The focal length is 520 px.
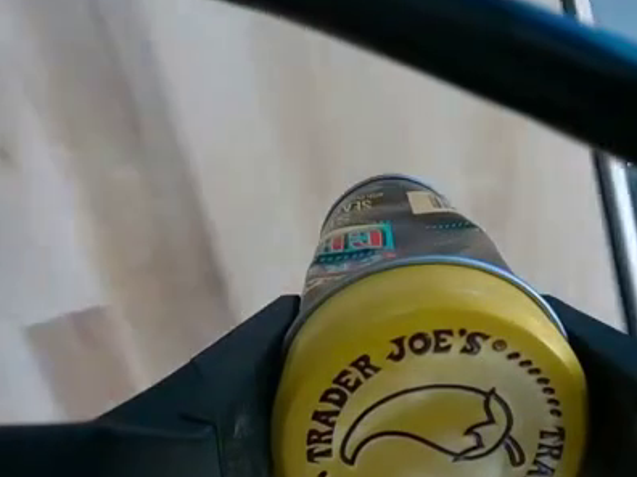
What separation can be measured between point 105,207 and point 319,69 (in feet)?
0.46

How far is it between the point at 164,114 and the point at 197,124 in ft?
0.17

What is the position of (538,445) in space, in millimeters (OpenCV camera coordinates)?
(34, 32, 77)

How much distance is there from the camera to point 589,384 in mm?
76

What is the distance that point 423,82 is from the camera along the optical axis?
9.77 inches

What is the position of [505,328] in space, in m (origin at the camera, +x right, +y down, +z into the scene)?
(0.027, 0.013, 0.073)

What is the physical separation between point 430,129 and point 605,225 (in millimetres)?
115

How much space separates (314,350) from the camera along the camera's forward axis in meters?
0.08

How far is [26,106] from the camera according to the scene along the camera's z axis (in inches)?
10.95

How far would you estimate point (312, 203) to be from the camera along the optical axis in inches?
10.03

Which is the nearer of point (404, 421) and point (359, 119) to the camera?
point (404, 421)

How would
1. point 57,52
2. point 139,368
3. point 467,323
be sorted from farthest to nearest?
point 139,368, point 57,52, point 467,323

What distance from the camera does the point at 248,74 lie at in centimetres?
24.2

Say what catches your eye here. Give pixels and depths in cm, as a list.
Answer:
- yellow lid (312,379): 7.7 cm
- yellow-lidded spice jar (430,371): 7.6 cm

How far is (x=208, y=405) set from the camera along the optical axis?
0.07 metres

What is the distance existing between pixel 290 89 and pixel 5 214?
0.545 ft

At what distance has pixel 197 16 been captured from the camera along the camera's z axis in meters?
0.23

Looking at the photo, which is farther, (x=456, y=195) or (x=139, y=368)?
(x=139, y=368)
